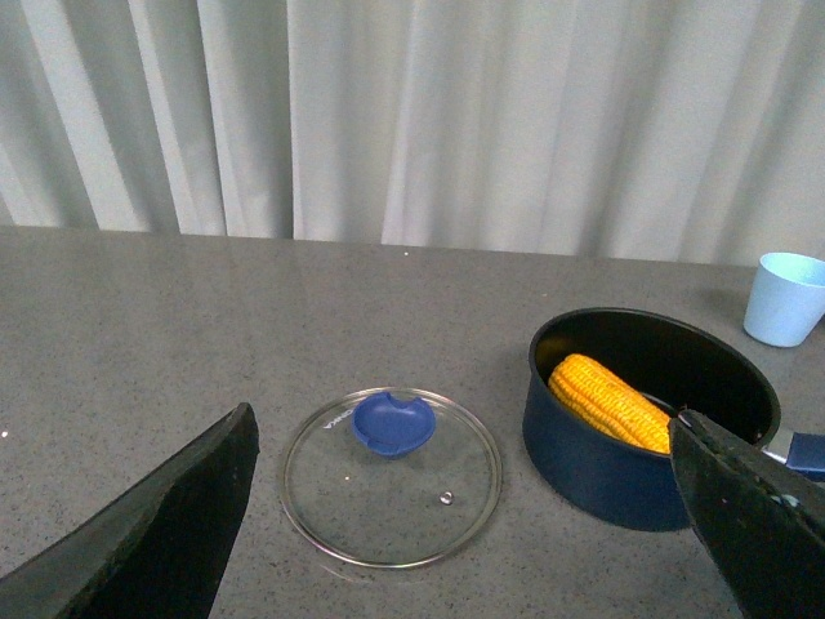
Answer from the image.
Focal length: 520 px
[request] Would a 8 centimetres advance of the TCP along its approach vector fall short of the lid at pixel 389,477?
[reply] Yes
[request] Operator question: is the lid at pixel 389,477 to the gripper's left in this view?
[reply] Yes
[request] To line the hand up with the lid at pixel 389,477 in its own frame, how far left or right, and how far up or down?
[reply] 2.5 centimetres to the left, then 23.1 centimetres down
